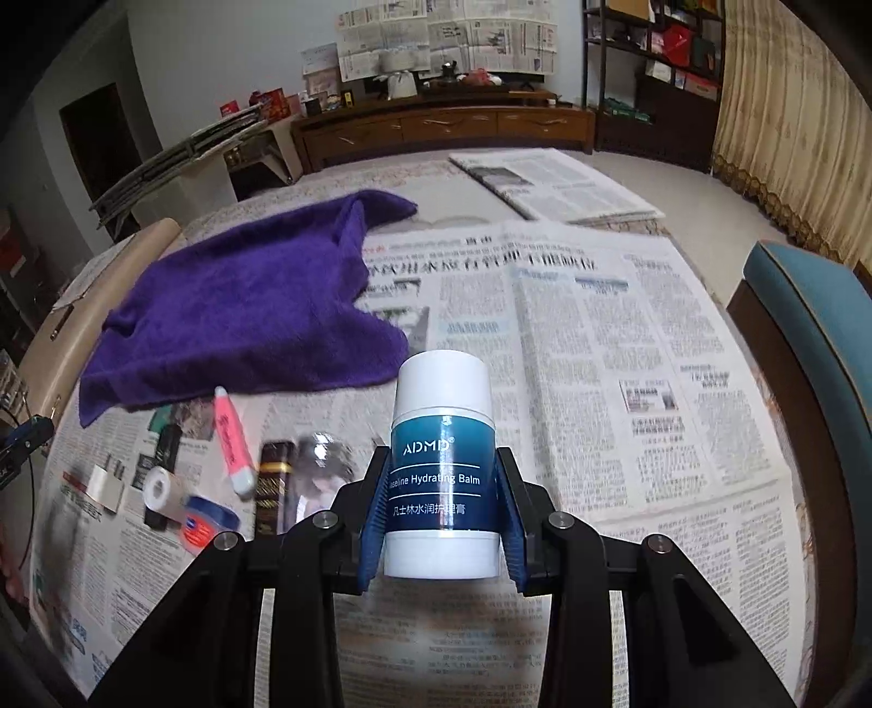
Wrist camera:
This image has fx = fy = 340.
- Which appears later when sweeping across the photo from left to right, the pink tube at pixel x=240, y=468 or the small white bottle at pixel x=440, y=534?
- The small white bottle
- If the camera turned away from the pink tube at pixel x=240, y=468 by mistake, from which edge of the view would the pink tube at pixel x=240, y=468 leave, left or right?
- Left
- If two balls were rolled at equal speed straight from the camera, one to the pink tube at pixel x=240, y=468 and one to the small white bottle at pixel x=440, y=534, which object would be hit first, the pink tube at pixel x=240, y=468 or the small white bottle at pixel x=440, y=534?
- The small white bottle
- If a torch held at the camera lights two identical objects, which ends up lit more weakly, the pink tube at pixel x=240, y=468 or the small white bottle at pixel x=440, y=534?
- The pink tube
